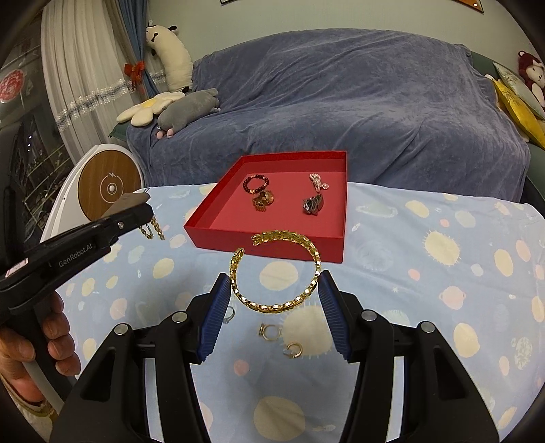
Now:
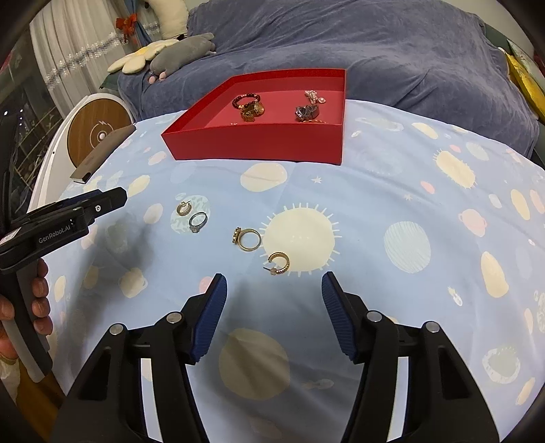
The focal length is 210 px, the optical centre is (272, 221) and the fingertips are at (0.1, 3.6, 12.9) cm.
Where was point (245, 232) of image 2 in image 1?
[267, 326]
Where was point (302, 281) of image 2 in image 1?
[312, 362]
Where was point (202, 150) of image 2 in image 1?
[222, 244]
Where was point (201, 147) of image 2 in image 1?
[221, 241]
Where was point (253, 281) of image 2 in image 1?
[275, 363]
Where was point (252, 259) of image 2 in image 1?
[273, 347]
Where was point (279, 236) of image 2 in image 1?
[294, 329]
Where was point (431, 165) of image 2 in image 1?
[420, 249]
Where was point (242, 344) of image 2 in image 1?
[270, 405]
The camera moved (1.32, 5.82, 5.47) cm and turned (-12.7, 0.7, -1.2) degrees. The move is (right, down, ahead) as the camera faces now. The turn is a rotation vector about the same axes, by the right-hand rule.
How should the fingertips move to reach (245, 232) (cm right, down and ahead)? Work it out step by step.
In image 1: (267, 326)
Lens distortion: too large to triangulate
Depth by eye ≈ 18.5 cm
Right of the camera = (x − centre x) × depth / focal length = (245 − 272) × 18.5 / 210 = -2.4 cm
Down from the camera = (y − centre y) × depth / focal length = (232 − 221) × 18.5 / 210 = 1.0 cm
From the fingertips = (right, down, depth) − fingertips = (-2.4, 1.0, 18.5) − (0.1, 3.6, 12.9) = (-2.5, -2.6, 5.6) cm
If I closed now, would that point be between the fingertips? no
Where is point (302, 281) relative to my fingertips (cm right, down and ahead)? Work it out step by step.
In image 1: (312, 362)
Lens distortion: too large to triangulate
Depth by eye ≈ 15.0 cm
Right of the camera = (x − centre x) × depth / focal length = (302 − 272) × 15.0 / 210 = 2.1 cm
Down from the camera = (y − centre y) × depth / focal length = (281 − 221) × 15.0 / 210 = 4.3 cm
From the fingertips = (right, down, depth) − fingertips = (2.1, 4.3, 15.0) − (0.1, 3.6, 12.9) = (2.0, 0.7, 2.1) cm
If I closed now, would that point be between the fingertips? no
